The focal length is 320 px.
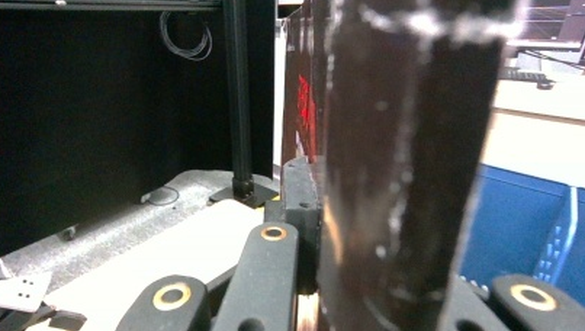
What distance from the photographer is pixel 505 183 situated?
29.2 cm

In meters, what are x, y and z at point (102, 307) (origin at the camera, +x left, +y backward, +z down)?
(0.290, -0.475, 0.216)

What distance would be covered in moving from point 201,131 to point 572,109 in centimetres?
163.2

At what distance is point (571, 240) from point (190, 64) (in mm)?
1630

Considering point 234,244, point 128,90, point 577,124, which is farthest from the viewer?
point 128,90

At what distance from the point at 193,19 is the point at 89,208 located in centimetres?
101.4

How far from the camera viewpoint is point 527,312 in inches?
2.19

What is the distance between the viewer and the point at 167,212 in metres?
1.759

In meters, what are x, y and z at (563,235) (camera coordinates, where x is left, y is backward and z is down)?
(-0.190, -0.223, 0.049)

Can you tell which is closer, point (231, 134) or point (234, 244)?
point (234, 244)

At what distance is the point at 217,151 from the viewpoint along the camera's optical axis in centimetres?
185.3

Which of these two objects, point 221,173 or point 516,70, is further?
point 221,173

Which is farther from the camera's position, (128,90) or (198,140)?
(198,140)

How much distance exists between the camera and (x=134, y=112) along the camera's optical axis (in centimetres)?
144.1

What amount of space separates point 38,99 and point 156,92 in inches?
18.33

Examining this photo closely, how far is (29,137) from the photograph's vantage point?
1.153 metres

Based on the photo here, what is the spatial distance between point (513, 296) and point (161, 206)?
192.9 centimetres

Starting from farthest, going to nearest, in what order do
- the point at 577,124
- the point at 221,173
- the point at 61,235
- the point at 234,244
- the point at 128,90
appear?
the point at 221,173, the point at 61,235, the point at 128,90, the point at 577,124, the point at 234,244

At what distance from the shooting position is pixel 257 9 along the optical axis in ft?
4.759

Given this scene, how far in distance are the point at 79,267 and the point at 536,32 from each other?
2272 millimetres

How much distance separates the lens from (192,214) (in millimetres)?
1756

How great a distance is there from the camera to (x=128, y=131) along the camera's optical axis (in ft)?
4.773

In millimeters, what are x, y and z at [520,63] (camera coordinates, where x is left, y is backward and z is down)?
(-1128, -1559, -507)
